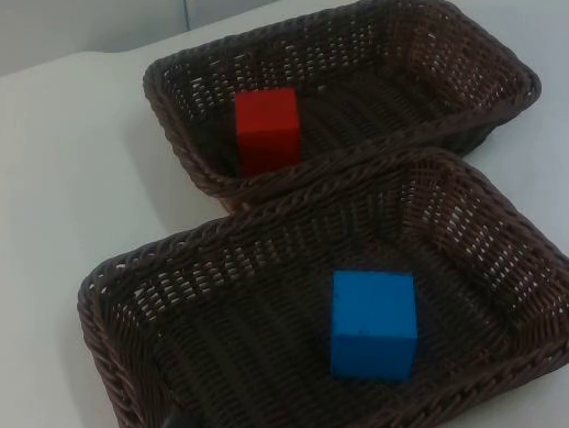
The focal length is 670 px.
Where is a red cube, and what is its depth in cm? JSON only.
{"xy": [267, 128], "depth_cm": 52.5}
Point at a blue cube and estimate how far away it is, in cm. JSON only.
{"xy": [371, 324], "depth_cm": 40.6}
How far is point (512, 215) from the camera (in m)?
0.45
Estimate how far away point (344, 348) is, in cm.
41.4
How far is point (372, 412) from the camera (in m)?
0.42
